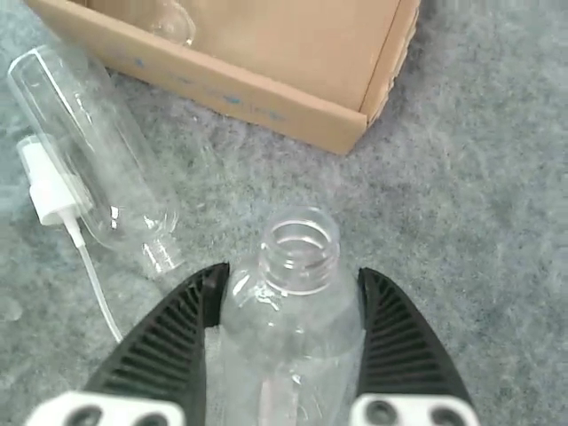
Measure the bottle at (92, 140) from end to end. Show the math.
True span: about 13.0 cm
Endpoints: (41, 47), (165, 272)
Span in pixels = sqrt((165 - 41)^2 + (272 - 47)^2) = 257 px
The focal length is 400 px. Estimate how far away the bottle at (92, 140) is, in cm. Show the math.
Distance from the camera = focal length * true span / span in pixels = 400 * 13.0 / 257 = 20.2 cm
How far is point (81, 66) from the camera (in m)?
0.20
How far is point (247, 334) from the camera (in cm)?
12.5
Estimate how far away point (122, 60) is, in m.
0.20
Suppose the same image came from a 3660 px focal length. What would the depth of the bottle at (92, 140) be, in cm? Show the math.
Distance from the camera = focal length * true span / span in pixels = 3660 * 13.0 / 257 = 185.1 cm
